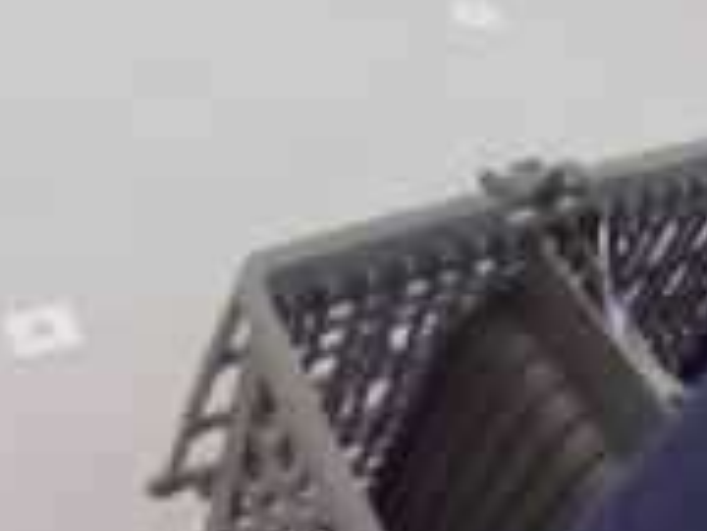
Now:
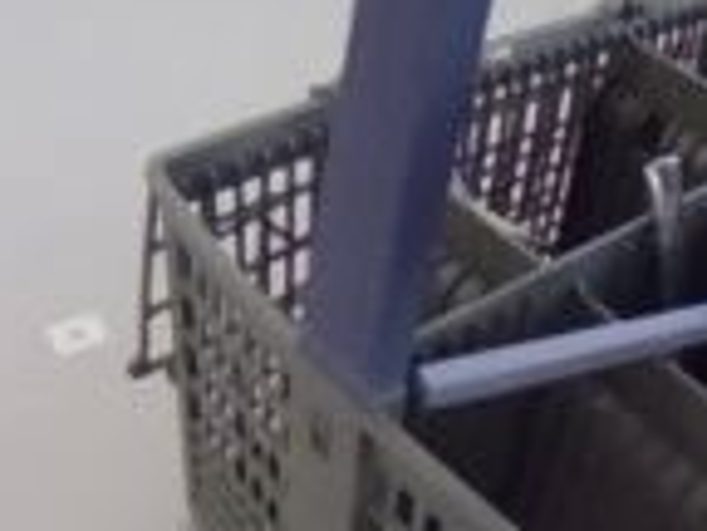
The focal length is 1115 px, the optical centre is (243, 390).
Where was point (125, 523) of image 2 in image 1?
out of view
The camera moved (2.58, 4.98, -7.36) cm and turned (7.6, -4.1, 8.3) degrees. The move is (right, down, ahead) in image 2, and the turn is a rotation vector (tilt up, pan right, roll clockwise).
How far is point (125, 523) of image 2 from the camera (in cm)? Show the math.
In image 1: out of view, so can't triangulate
Estimated depth: about 31.5 cm
